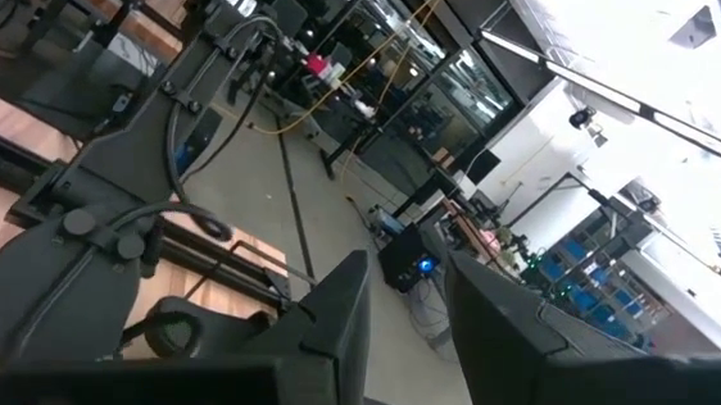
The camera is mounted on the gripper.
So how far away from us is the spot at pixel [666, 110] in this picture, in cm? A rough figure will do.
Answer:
Close to 267 centimetres.
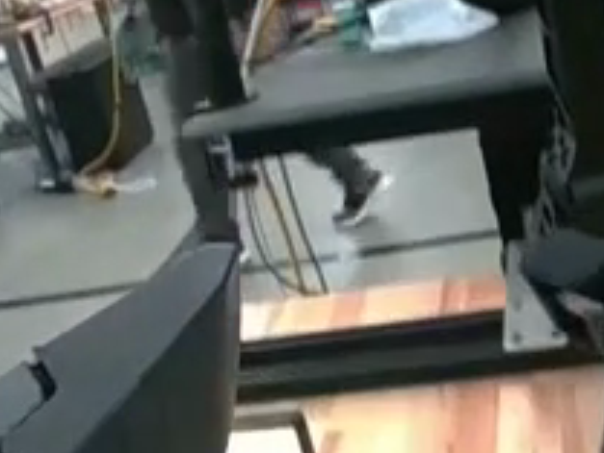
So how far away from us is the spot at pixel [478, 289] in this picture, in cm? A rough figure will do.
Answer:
Close to 83 centimetres.
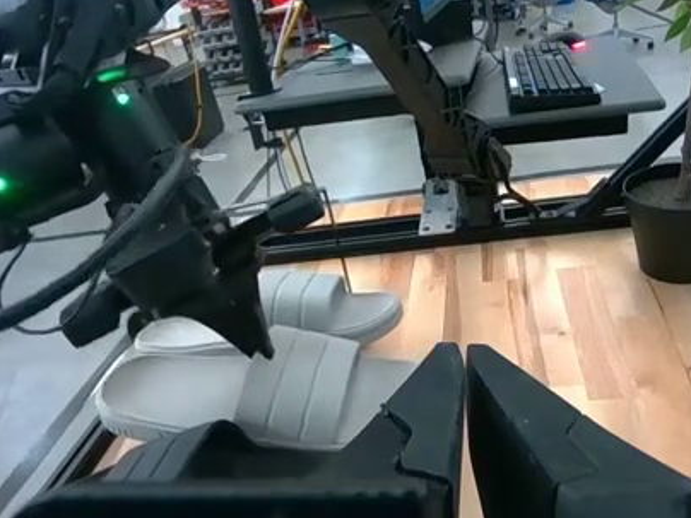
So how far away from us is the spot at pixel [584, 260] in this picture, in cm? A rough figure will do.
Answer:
Close to 63 centimetres.
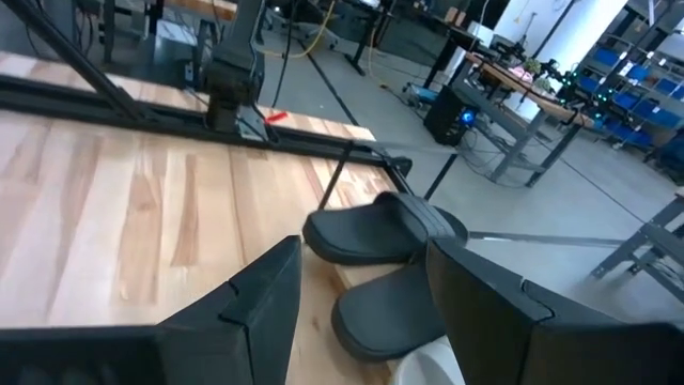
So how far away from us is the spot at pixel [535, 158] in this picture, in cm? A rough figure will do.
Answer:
Close to 371 centimetres.
